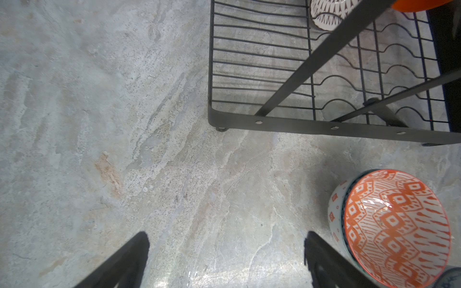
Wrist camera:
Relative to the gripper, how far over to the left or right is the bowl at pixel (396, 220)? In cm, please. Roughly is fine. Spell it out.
Twenty-two centimetres to the right
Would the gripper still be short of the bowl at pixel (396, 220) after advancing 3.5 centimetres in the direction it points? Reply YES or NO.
YES
